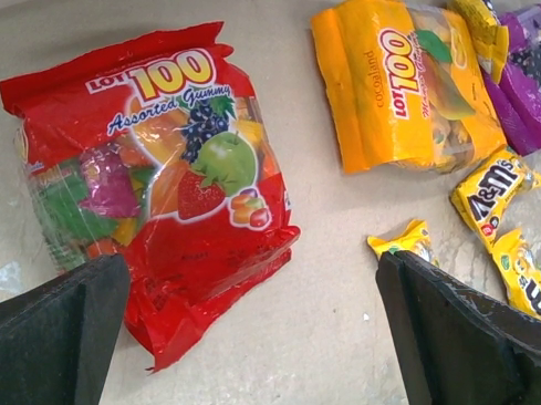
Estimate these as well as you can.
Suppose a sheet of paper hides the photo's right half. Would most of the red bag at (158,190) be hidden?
No.
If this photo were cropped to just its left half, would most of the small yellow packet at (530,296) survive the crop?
No.
